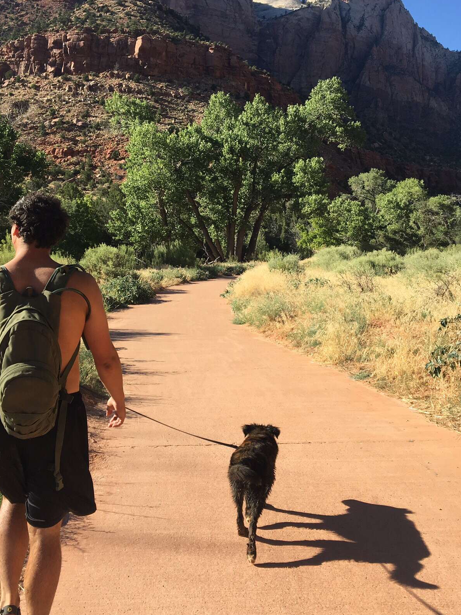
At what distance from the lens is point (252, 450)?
304cm

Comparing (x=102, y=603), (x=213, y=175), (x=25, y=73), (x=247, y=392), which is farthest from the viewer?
(x=25, y=73)

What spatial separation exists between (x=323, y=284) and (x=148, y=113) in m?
28.8

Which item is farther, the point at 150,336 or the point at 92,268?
the point at 92,268

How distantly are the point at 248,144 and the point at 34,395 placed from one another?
27.2 meters

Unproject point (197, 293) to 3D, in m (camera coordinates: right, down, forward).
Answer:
(-1.15, -0.53, 15.88)

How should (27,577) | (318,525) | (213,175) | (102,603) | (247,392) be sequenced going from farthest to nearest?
1. (213,175)
2. (247,392)
3. (318,525)
4. (102,603)
5. (27,577)

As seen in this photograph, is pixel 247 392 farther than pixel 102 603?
Yes

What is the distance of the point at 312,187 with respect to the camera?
88.6 feet

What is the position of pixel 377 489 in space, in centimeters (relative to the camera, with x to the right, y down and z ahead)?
(111, 137, 357)

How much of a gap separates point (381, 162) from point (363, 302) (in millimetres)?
73491

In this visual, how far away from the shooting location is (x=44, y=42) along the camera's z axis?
52.5 m

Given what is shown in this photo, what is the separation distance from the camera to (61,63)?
169 ft

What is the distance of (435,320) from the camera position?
22.6 ft

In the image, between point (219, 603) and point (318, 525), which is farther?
point (318, 525)

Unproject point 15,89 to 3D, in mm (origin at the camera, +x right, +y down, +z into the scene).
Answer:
(-24153, -24476, 48655)

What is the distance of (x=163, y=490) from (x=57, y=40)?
6321 centimetres

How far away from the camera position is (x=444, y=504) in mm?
3370

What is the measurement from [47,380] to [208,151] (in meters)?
26.9

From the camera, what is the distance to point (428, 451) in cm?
420

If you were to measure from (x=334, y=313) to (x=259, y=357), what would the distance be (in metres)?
1.67

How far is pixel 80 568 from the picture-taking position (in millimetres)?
2645

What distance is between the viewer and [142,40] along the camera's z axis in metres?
52.6
